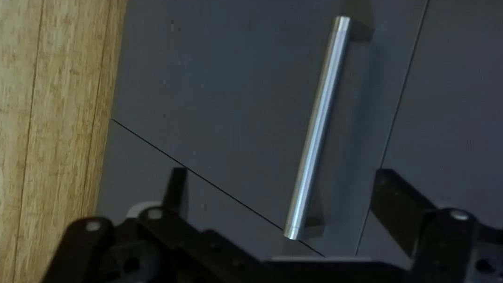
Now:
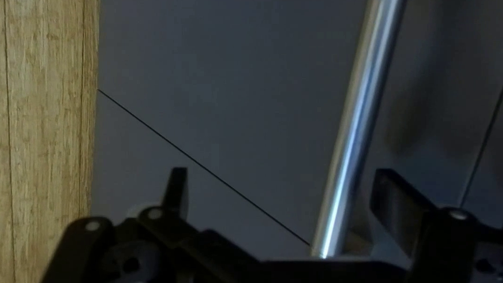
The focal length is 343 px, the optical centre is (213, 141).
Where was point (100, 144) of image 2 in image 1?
[109, 166]
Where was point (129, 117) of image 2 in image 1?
[141, 142]
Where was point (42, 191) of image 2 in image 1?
[48, 208]
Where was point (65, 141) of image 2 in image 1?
[74, 163]
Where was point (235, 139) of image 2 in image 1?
[233, 159]
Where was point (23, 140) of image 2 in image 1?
[38, 160]
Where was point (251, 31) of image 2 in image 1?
[249, 83]
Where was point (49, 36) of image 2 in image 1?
[72, 71]
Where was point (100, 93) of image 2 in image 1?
[112, 121]
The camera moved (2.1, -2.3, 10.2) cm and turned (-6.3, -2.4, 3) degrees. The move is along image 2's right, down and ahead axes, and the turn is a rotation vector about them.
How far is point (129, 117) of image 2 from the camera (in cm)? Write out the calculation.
Match in image 1: (141, 142)
Lens distortion: small
With the camera's turn undone = (141, 142) rotated by (6.3, 2.4, -3) degrees = (155, 108)
Parallax in x = 155 - 129 = 26 px
Pixels from centre = 155 - 213 = -58 px
Depth = (focal length * move right - pixels from centre * move ahead) / parallax = (343 * 2.1 - (-58) * 10.2) / 26 = (720.3 - (-591.6)) / 26 = 1311.9 / 26 = 50.5 cm
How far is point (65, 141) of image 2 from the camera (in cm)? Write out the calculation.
Match in image 1: (74, 163)
Lens distortion: small
With the camera's turn undone = (74, 163) rotated by (6.3, 2.4, -3) degrees = (91, 132)
Parallax in x = 91 - 65 = 26 px
Pixels from centre = 91 - 213 = -122 px
Depth = (focal length * move right - pixels from centre * move ahead) / parallax = (343 * 2.1 - (-122) * 10.2) / 26 = (720.3 - (-1244.4)) / 26 = 1964.7 / 26 = 75.6 cm
